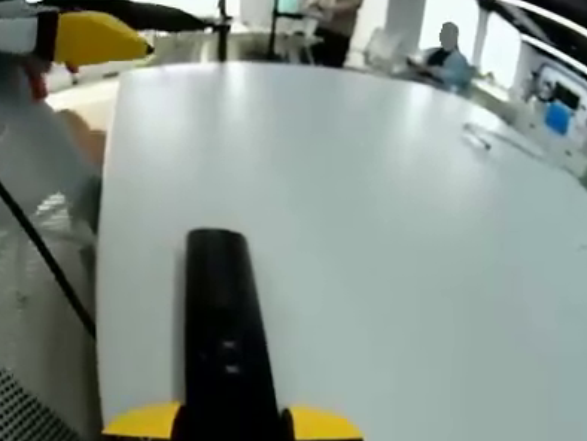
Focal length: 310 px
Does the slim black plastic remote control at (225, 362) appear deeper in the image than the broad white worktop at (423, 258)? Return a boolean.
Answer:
False
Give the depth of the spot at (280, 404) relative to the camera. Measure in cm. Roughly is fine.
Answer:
12
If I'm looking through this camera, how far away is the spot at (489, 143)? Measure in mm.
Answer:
543
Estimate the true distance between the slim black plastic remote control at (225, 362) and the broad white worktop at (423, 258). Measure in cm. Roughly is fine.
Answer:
17
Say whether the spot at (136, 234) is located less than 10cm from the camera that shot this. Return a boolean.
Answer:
False
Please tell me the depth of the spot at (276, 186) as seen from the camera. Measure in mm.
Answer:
257
